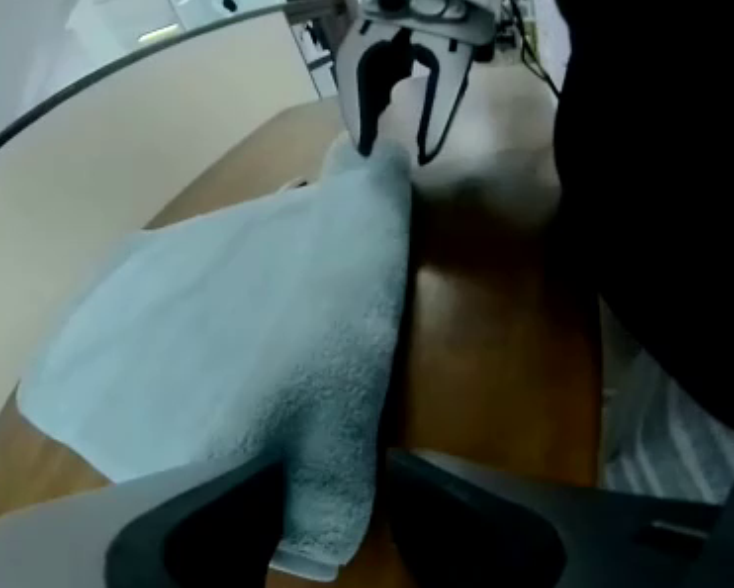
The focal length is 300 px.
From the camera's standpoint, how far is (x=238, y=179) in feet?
1.387

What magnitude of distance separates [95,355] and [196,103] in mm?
526

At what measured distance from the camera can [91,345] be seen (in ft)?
0.797

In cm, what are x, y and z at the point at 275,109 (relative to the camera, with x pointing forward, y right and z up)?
(68.6, -22.5, 48.3)

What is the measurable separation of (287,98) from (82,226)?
61.6 centimetres

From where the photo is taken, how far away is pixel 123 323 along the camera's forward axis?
247 millimetres

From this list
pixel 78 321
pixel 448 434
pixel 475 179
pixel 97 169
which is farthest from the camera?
pixel 97 169

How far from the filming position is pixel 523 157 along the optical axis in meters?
0.250

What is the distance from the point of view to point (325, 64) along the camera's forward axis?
0.973 metres

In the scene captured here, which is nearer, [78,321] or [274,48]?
[78,321]

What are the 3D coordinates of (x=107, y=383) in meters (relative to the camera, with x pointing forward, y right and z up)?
(0.196, -0.224, -0.077)

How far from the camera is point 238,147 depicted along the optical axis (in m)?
0.565

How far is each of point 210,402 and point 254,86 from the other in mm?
748

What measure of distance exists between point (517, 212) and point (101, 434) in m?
0.354

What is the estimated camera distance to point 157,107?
16.48 inches

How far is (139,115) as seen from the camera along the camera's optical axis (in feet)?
1.290

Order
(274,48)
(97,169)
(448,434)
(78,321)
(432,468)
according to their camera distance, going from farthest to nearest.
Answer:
(274,48)
(97,169)
(78,321)
(448,434)
(432,468)

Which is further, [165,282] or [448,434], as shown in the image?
[165,282]

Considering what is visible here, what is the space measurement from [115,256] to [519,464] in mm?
559

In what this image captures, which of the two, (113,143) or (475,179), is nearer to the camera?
(475,179)

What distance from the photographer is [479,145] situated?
0.284m

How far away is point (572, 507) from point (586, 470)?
0.228 feet

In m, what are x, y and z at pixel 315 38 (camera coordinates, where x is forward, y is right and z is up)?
(0.939, -0.168, 0.984)
